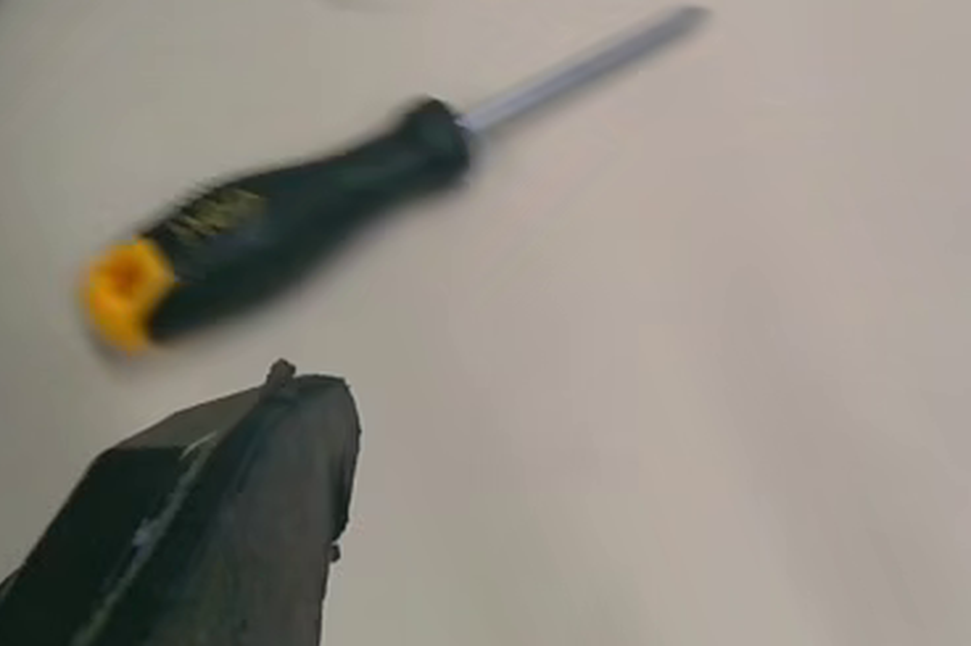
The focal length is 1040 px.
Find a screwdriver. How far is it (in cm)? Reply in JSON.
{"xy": [249, 235], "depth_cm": 19.8}
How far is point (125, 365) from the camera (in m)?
0.21
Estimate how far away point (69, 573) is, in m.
0.06
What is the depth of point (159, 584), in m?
0.06
